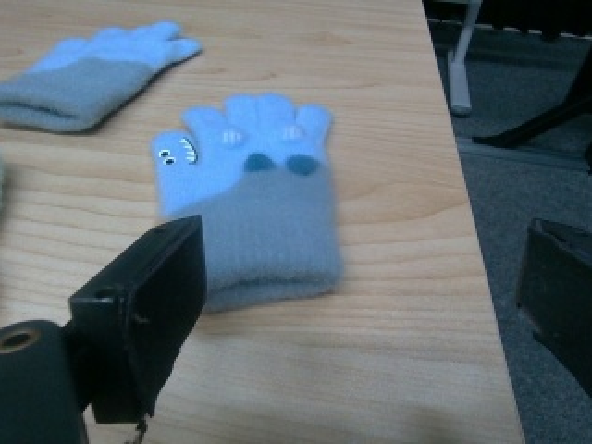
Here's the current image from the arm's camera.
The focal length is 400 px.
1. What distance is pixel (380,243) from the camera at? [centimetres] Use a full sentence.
Along the camera's viewing axis, pixel (380,243) is 16.0 cm out.
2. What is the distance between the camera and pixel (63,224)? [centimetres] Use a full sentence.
Seen from the camera, pixel (63,224) lies at a depth of 16.5 cm.
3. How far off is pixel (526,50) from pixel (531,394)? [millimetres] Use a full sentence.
The 3D distance between pixel (531,394) and pixel (526,50) comes to 1700 mm.
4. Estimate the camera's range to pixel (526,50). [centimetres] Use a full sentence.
The z-distance from the camera to pixel (526,50) is 180.9 cm.
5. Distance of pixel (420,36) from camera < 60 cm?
Yes.
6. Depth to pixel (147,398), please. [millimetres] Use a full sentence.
Pixel (147,398) appears at a camera distance of 70 mm.
